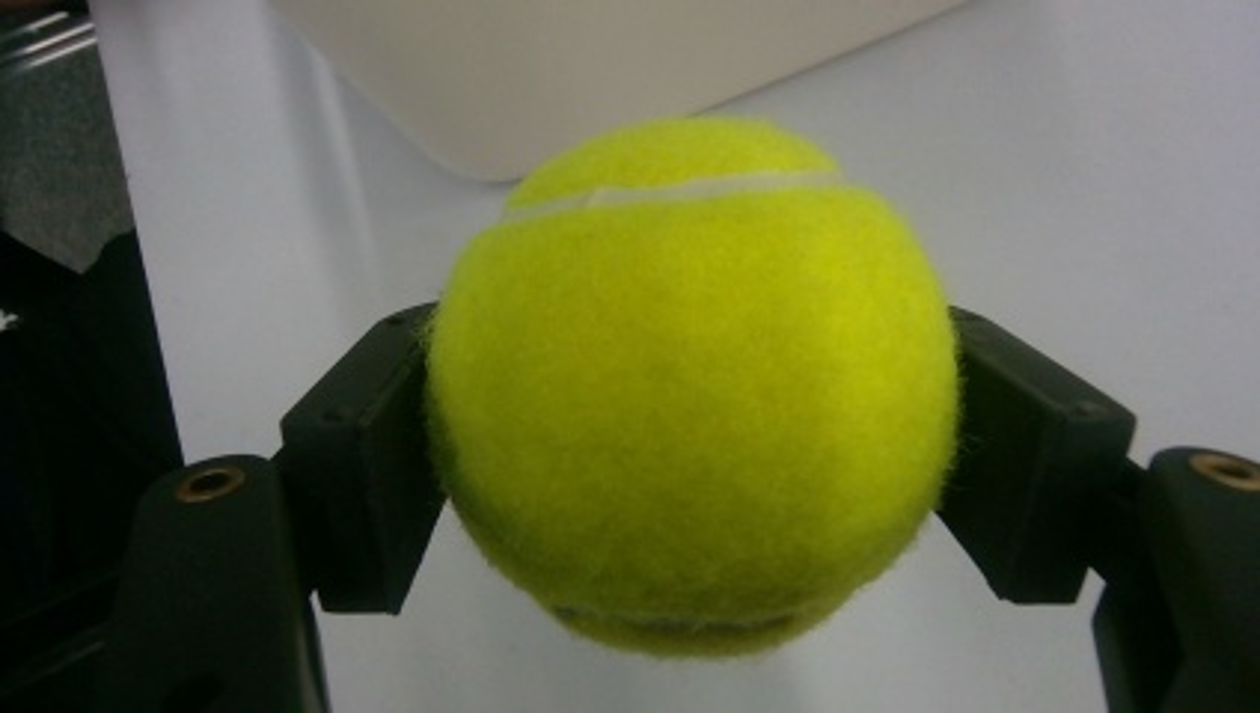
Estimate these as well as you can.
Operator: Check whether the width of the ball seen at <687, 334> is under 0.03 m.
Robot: Nope
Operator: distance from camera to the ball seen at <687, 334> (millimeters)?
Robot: 66
